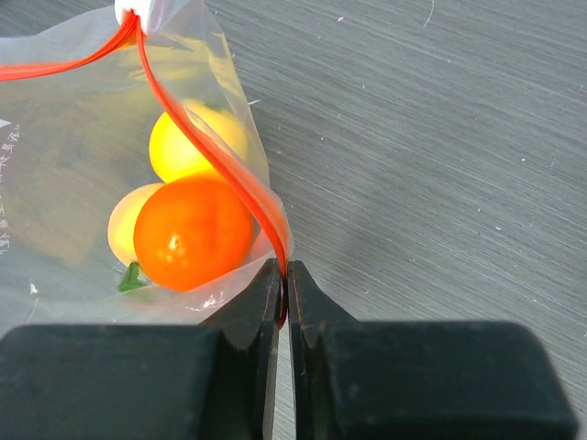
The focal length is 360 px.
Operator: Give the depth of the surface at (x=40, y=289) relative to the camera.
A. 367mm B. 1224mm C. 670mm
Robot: A
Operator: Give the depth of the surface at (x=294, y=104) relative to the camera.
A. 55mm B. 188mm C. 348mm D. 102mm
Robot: C
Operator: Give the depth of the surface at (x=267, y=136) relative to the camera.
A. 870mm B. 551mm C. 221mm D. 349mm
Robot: D
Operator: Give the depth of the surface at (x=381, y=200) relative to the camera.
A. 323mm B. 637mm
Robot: A
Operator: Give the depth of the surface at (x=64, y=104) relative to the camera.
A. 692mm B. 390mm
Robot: B
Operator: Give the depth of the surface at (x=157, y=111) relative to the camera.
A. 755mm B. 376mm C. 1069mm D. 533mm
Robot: B
